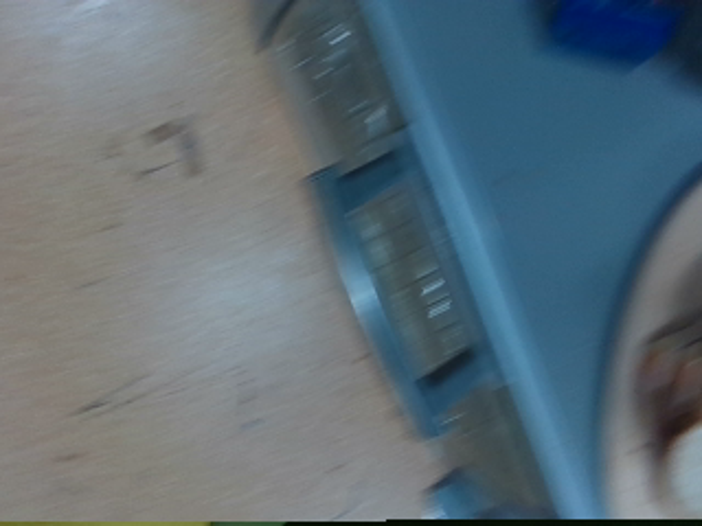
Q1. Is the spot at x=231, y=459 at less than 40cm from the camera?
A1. No

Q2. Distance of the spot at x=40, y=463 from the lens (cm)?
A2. 53.2

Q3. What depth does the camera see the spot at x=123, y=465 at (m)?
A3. 0.543

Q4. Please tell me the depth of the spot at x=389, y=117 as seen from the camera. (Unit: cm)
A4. 30.2

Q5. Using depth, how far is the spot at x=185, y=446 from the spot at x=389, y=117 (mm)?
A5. 363

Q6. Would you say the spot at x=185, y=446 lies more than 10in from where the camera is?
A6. Yes

